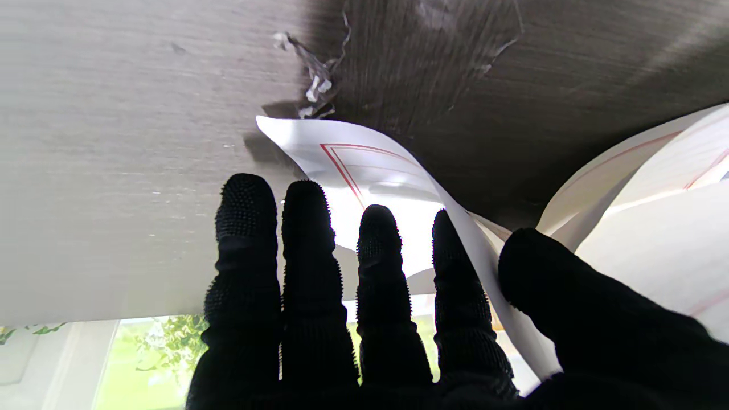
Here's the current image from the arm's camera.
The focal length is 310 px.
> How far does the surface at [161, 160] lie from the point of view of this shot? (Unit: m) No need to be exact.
~0.11 meters
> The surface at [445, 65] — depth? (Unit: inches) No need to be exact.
~4 inches
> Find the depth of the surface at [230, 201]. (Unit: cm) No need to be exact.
~9 centimeters
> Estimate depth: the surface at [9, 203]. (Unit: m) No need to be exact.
~0.13 meters
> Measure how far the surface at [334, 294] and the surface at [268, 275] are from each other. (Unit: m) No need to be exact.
~0.02 meters
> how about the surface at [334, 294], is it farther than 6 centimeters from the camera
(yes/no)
yes
